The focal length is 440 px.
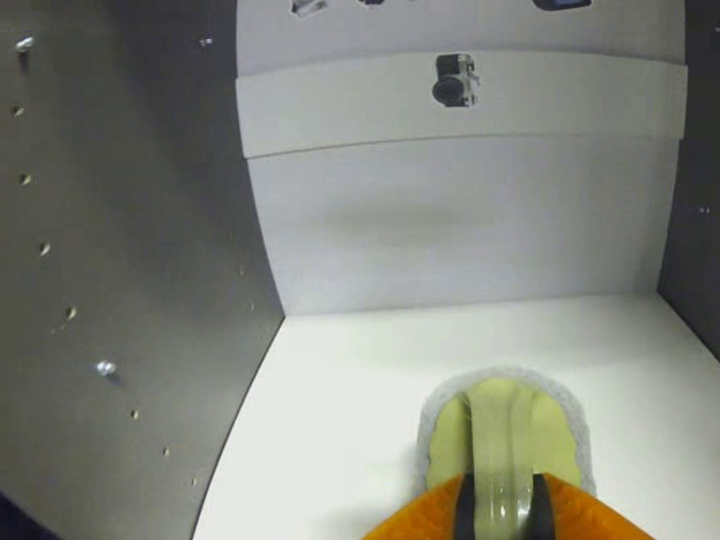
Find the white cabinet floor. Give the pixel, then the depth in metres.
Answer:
[332, 402], 0.277 metres

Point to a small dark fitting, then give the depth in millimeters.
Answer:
(455, 80), 279 millimeters

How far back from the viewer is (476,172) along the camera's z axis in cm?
30.8

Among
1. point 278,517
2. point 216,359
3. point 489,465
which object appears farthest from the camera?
point 216,359

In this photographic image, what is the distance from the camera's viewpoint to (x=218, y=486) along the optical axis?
22.6cm

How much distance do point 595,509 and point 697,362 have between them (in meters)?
0.210

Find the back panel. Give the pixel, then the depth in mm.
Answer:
(461, 220), 328 mm

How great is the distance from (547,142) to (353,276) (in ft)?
0.633

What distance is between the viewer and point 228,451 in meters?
0.251

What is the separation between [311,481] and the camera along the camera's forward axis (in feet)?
0.715

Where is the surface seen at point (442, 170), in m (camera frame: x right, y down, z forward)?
(0.056, -0.083, 0.311)

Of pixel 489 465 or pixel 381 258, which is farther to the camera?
pixel 381 258

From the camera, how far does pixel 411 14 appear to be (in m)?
0.266

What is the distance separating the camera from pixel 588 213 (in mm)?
308

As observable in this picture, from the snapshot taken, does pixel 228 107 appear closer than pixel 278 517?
No

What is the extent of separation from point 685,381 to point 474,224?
0.202 meters

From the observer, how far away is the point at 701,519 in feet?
0.419

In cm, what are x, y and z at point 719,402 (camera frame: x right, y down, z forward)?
(21.2, 9.4, 19.2)

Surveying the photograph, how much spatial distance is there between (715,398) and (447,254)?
9.12 inches

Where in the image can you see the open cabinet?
[76, 240]

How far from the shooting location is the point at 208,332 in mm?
271
